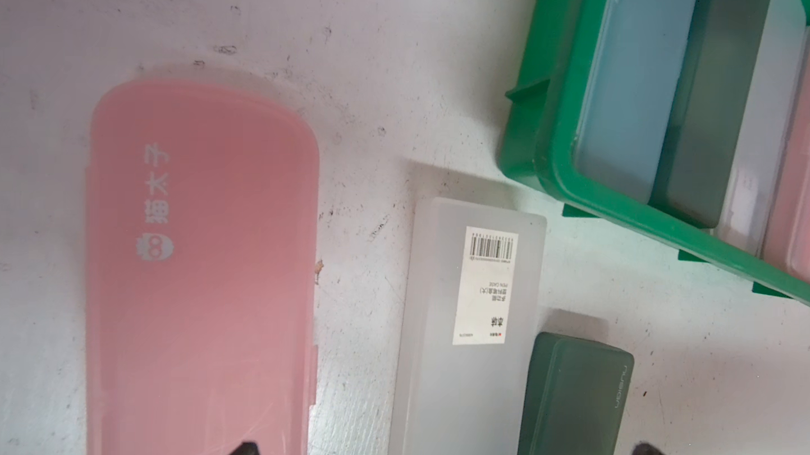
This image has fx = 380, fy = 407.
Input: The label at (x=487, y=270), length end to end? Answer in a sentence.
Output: From one end to the other, the label at (x=487, y=270) is roughly 5.5cm.
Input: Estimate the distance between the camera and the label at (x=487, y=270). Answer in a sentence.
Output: Judging by eye, the label at (x=487, y=270) is 19.0cm from the camera.
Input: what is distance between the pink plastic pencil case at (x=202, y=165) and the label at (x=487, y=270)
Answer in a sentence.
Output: distance from the pink plastic pencil case at (x=202, y=165) to the label at (x=487, y=270) is roughly 12.8cm
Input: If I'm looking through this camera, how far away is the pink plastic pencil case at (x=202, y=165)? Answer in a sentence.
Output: Seen from the camera, the pink plastic pencil case at (x=202, y=165) lies at a depth of 13.8cm.
